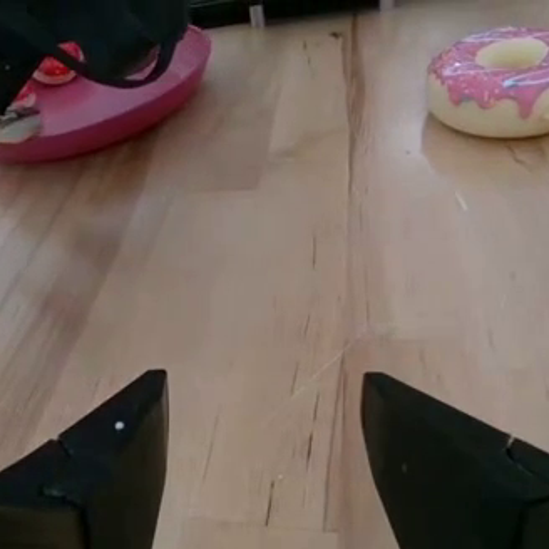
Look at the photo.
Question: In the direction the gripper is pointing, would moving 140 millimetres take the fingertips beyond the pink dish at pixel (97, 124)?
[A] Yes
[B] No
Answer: [B]

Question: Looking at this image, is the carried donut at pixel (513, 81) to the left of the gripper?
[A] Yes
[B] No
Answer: [B]

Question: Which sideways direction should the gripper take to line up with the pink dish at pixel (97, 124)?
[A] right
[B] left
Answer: [B]

